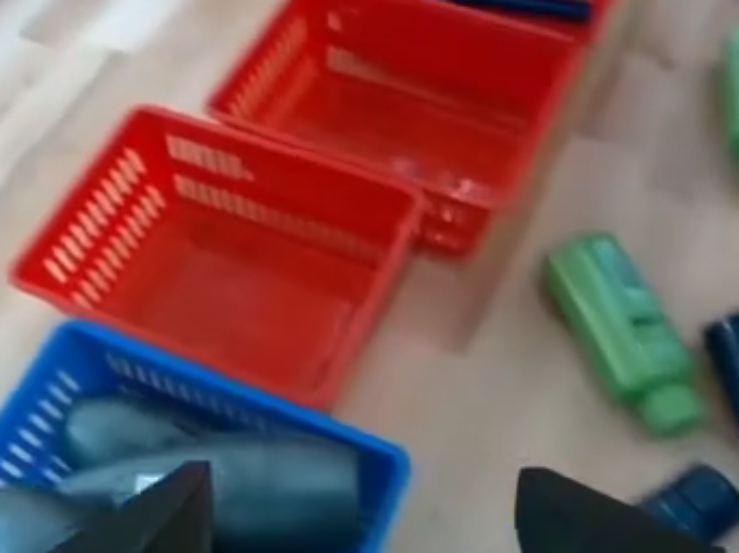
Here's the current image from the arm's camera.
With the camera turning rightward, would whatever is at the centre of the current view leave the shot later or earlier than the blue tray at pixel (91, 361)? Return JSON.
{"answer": "later"}
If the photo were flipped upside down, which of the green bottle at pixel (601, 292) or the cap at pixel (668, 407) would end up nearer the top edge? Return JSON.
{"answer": "the cap"}
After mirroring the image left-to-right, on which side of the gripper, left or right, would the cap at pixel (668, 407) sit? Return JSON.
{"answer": "left"}
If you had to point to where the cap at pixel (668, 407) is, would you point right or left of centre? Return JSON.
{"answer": "right"}
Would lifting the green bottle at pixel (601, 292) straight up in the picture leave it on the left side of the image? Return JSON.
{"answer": "no"}
